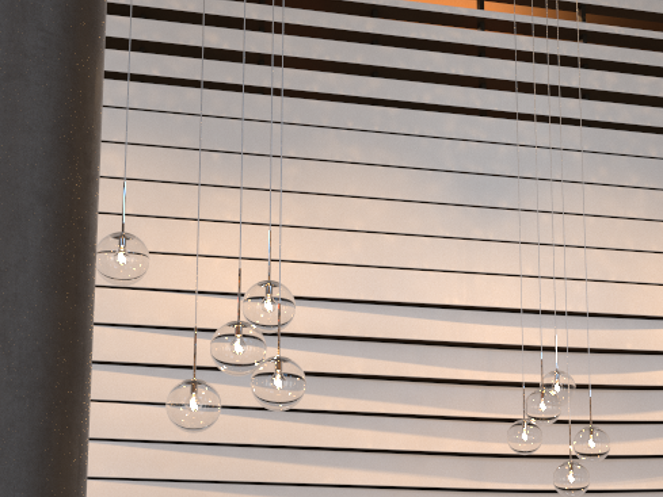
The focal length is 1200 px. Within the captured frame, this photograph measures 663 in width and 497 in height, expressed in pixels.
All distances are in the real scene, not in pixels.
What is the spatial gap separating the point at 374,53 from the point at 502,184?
949 mm

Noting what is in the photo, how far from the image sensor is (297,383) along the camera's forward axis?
363 cm

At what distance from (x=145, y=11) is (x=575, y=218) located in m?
2.43

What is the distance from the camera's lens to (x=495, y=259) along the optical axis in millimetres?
6180

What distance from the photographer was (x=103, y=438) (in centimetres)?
565

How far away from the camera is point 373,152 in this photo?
6235mm

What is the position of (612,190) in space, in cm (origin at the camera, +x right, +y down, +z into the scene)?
(151, -32, 641)

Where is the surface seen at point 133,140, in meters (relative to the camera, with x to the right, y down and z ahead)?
(-0.95, -0.51, 6.03)

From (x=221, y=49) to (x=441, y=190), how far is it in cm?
131

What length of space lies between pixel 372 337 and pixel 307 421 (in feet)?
1.75

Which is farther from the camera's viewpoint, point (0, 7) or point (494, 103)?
point (494, 103)

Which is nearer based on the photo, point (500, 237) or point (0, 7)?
point (0, 7)

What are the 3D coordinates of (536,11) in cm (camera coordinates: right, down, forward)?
(155, -178, 916)

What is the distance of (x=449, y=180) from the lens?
626 centimetres

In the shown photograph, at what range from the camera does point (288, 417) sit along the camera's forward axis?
5.94 meters

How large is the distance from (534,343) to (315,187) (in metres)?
1.38

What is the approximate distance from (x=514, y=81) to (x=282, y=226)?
1527 mm

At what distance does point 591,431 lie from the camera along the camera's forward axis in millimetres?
5233

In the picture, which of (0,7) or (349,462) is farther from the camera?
(349,462)

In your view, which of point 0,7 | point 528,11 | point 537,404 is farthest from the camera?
point 528,11

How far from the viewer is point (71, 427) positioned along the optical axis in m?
2.18

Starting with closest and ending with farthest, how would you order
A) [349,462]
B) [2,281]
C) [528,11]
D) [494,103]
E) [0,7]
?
[2,281] < [0,7] < [349,462] < [494,103] < [528,11]

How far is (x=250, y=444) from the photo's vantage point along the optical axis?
5.90 meters
